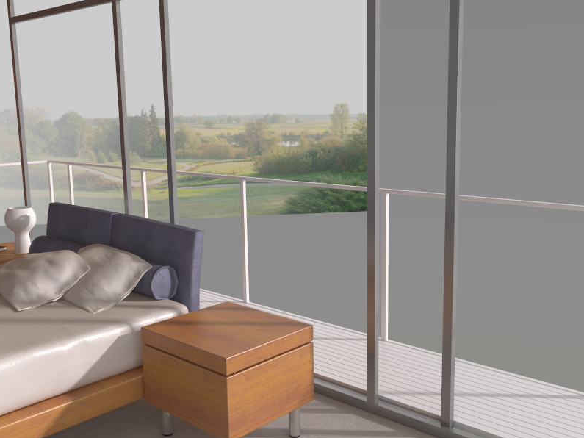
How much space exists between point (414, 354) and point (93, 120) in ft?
68.1

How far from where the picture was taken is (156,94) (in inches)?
904

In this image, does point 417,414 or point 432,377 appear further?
point 432,377

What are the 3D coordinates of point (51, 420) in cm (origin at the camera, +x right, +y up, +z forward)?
(-107, -90, 292)

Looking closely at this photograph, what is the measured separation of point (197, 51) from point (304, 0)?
4.22 metres

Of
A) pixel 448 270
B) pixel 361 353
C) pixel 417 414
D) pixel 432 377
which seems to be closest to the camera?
pixel 448 270

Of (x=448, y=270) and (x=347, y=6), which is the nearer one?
(x=448, y=270)

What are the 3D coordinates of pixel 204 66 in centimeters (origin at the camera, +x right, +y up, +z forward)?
(-309, 538, 2302)

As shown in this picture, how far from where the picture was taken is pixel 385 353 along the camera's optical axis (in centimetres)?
409

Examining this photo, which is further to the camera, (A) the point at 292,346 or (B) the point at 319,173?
(B) the point at 319,173

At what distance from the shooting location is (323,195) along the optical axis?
79.9 ft

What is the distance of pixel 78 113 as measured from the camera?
74.6 ft

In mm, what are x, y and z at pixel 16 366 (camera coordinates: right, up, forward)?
(-1197, -640, 2843)

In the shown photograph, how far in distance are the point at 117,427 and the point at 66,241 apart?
4.86 ft

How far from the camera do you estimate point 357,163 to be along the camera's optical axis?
2432 cm

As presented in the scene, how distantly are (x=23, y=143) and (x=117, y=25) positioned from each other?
1921 millimetres

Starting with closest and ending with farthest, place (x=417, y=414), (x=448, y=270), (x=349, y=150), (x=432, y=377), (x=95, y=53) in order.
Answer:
(x=448, y=270) → (x=417, y=414) → (x=432, y=377) → (x=95, y=53) → (x=349, y=150)

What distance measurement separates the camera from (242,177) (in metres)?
5.03

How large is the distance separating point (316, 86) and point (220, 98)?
3.54m

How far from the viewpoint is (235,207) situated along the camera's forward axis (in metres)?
24.0

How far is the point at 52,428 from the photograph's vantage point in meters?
2.93

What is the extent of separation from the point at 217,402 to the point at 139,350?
2.13ft

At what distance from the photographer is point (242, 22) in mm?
22947
